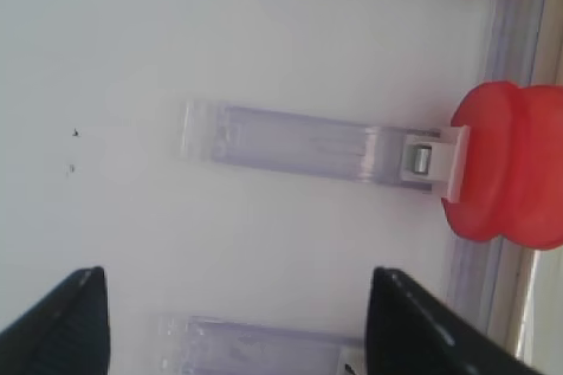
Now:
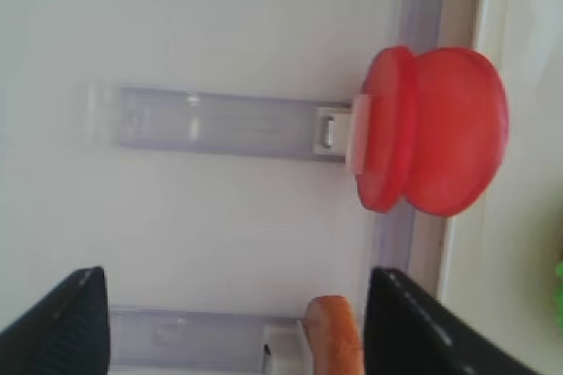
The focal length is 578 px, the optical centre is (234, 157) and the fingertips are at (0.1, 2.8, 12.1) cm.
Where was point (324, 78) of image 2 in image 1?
[412, 107]
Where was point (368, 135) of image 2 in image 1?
[465, 165]
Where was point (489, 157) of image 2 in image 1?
out of view
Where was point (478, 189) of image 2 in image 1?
out of view
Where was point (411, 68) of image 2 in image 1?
[516, 102]
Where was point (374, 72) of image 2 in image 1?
[470, 104]
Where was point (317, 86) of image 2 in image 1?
[404, 115]
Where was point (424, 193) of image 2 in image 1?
[519, 226]
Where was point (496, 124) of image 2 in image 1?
out of view
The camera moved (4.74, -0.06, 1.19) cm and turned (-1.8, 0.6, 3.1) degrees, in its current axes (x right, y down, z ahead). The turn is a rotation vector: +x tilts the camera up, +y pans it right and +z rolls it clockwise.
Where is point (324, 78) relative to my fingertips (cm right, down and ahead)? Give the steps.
In image 1: (412, 107)
Lens distortion: small
With the camera's turn undone = (412, 107) rotated by (1.8, -0.6, -3.1) degrees = (403, 79)
Parallax in x = 403 - 324 = 79 px
Pixels from centre = 403 - 234 = 169 px
Depth = (focal length × move right - pixels from centre × move ahead) / parallax = (578 × 4.74 - 169 × 1.19) / 79 = (2739.72 - 201.11) / 79 = 2538.61 / 79 = 32.1 cm
Right of the camera = (x - centre x) × depth / focal length = (324 - 234) × 32.1 / 578 = 5.0 cm
Down from the camera = (y - centre y) × depth / focal length = (78 - 157) × 32.1 / 578 = -4.4 cm
From the fingertips = (right, down, depth) - fingertips = (5.0, -4.4, 32.1) - (0.1, 2.8, 12.1) = (4.9, -7.2, 20.0) cm
Between the fingers? no
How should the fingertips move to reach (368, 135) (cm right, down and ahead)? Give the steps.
In image 1: (465, 165)
Lens distortion: small
With the camera's turn undone = (465, 165) rotated by (1.8, -0.6, -3.1) degrees = (458, 135)
Parallax in x = 458 - 368 = 90 px
Pixels from centre = 458 - 234 = 224 px
Depth = (focal length × move right - pixels from centre × move ahead) / parallax = (578 × 4.74 - 224 × 1.19) / 90 = (2739.72 - 266.56) / 90 = 2473.16 / 90 = 27.5 cm
Right of the camera = (x - centre x) × depth / focal length = (368 - 234) × 27.5 / 578 = 6.4 cm
Down from the camera = (y - centre y) × depth / focal length = (135 - 157) × 27.5 / 578 = -1.0 cm
From the fingertips = (right, down, depth) - fingertips = (6.4, -1.0, 27.5) - (0.1, 2.8, 12.1) = (6.3, -3.8, 15.4) cm
Between the fingers? no
